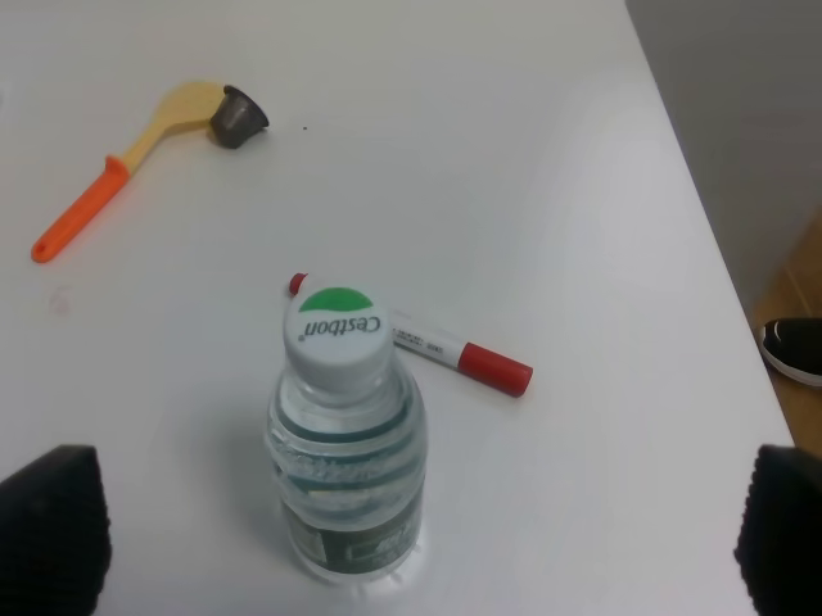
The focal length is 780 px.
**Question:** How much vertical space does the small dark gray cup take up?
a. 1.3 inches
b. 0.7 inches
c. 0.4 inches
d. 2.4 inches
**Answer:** a

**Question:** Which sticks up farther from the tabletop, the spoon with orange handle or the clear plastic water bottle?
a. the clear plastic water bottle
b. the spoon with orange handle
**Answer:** a

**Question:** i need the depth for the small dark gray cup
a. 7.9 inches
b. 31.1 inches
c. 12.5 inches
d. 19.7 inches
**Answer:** d

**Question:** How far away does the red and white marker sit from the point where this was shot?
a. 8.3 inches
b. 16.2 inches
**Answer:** b

